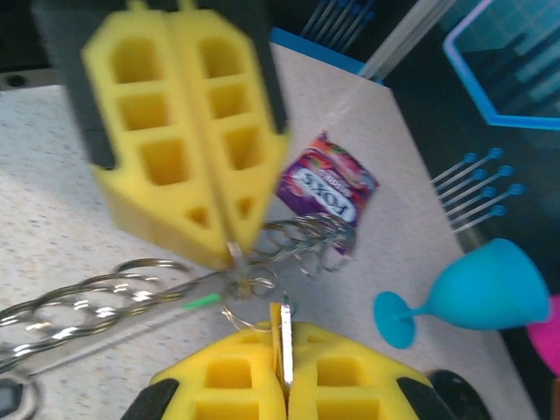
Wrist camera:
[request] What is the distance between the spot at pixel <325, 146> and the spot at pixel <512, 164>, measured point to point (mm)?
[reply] 320 mm
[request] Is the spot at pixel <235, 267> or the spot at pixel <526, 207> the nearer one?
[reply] the spot at pixel <235, 267>
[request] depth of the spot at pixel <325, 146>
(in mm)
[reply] 509 mm
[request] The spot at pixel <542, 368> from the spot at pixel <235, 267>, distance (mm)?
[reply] 610 mm
